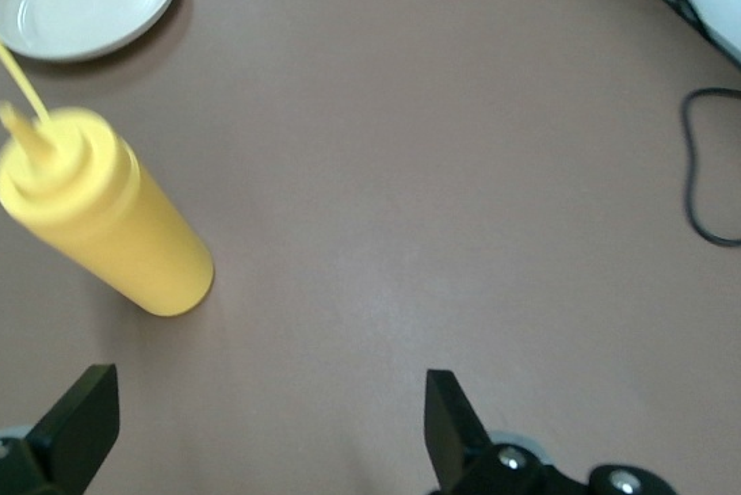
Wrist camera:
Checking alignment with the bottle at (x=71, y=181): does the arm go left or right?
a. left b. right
a. left
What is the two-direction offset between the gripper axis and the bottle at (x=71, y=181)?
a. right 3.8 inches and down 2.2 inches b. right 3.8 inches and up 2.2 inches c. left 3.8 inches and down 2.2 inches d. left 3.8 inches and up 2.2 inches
d. left 3.8 inches and up 2.2 inches
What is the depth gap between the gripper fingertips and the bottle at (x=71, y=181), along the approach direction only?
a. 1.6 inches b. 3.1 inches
b. 3.1 inches
